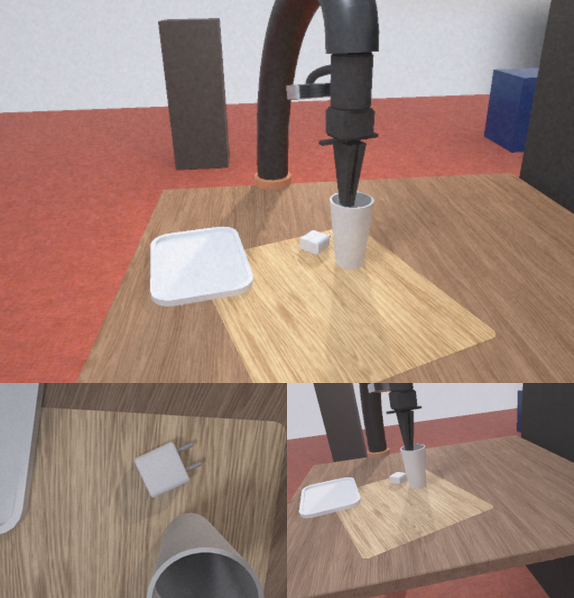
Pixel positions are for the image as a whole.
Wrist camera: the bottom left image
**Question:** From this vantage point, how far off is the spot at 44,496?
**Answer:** approx. 27.4 cm

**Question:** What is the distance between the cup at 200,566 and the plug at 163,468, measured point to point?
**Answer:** approx. 9.8 cm

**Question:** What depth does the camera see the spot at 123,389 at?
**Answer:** approx. 24.9 cm

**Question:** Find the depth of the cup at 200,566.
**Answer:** approx. 24.6 cm

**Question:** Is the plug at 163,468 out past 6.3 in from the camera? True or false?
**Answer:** true

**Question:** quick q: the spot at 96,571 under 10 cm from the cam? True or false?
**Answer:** false

